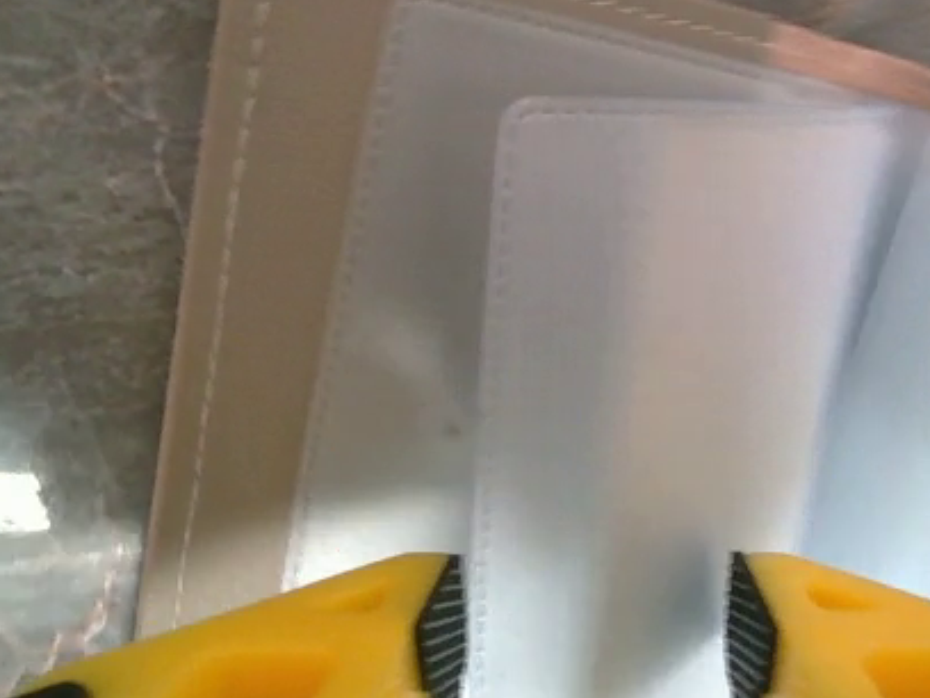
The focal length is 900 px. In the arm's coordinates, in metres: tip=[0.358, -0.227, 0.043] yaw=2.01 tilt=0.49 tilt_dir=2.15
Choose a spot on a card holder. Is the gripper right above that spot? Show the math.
Card holder: at (682, 247)
Spot straight below the gripper: (527, 502)
Error right in the picture ≈ 0.022 m
Error up in the picture ≈ 0.028 m
Picture right, in the arm's axes = (cos(yaw), sin(yaw)) = (cos(2.01), sin(2.01)) = (-0.425, 0.905)
Picture up, in the arm's axes = (-sin(yaw), cos(yaw)) = (-0.905, -0.425)
Move = error right * picture right + error up * picture up = 0.022 * (-0.425, 0.905) + 0.028 * (-0.905, -0.425) = (-0.035, 0.008) m
Goal = tip + move = (0.358, -0.227) + (-0.035, 0.008) = (0.323, -0.219) m
Length of the move = sqrt((-0.035)^2 + 0.008^2) = 0.036 m
Lined up (within 0.02 m)? 0.036 >= 0.02, so no
